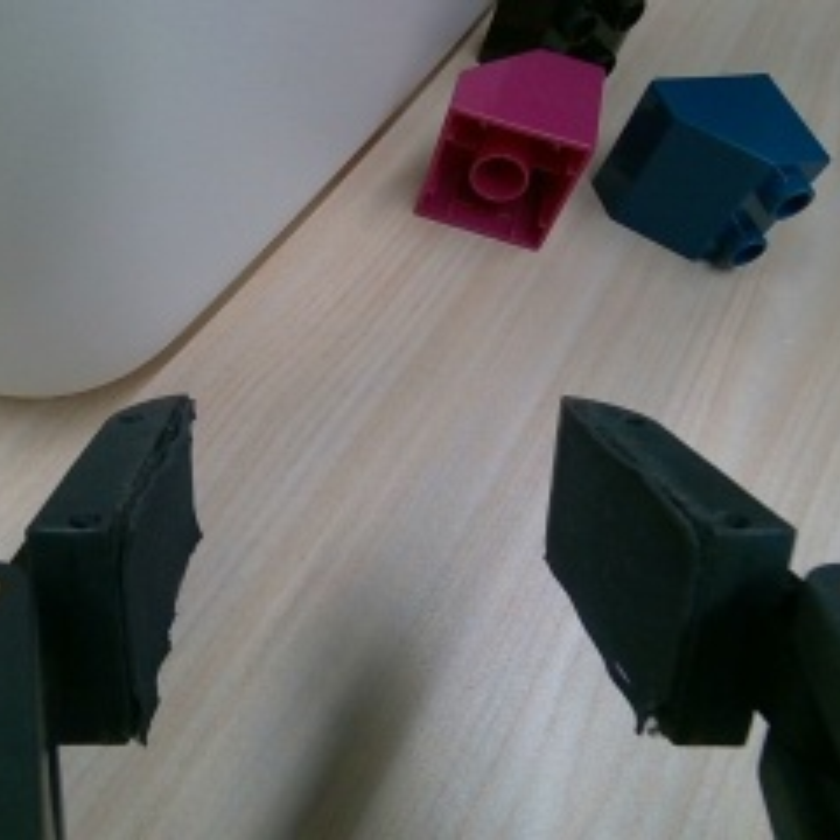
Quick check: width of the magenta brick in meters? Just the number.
0.031
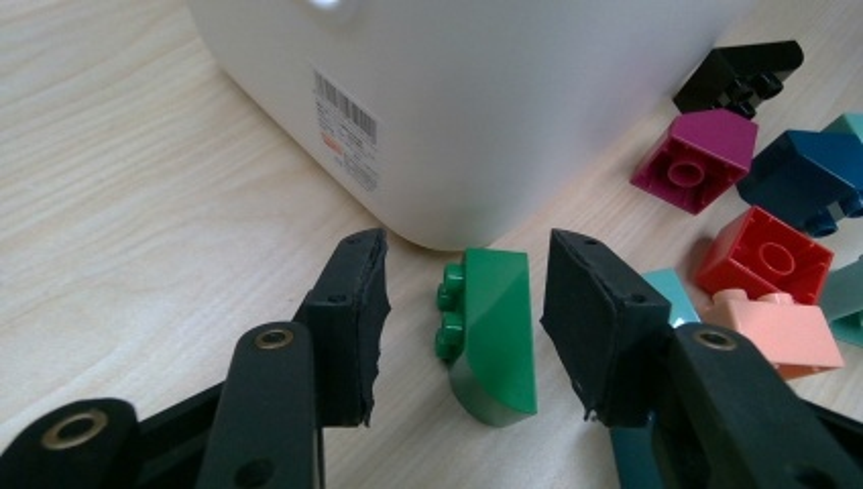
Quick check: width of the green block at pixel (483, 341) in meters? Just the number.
0.029
